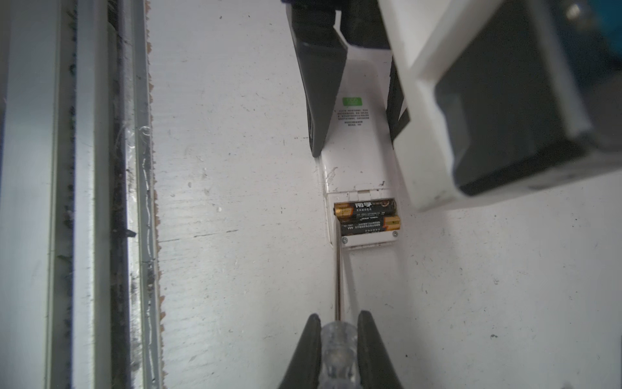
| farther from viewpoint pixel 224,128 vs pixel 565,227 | pixel 565,227 |
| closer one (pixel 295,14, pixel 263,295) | pixel 295,14 |
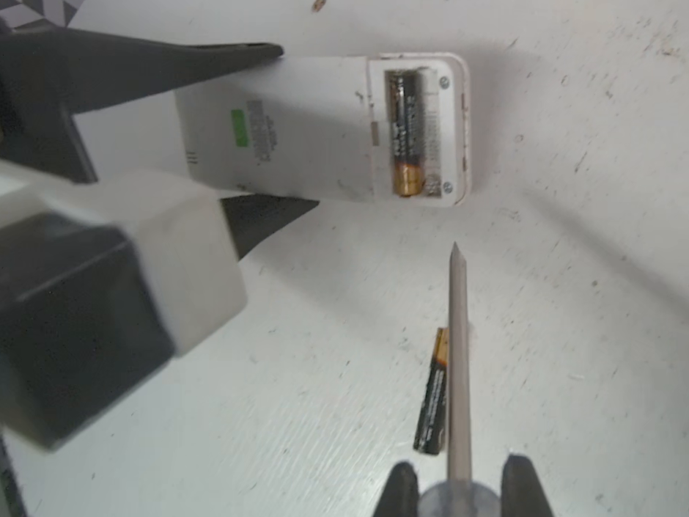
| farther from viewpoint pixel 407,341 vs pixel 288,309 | pixel 288,309 |
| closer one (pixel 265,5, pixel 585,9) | pixel 585,9 |
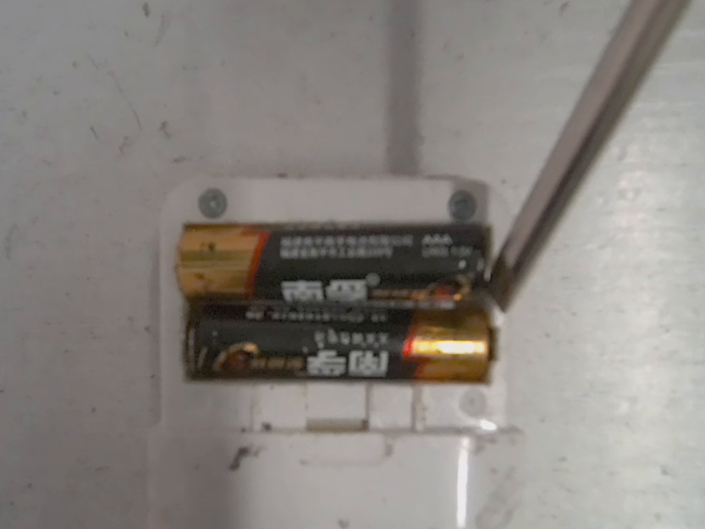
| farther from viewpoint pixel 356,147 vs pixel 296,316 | pixel 356,147 |
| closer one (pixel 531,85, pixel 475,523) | pixel 475,523 |
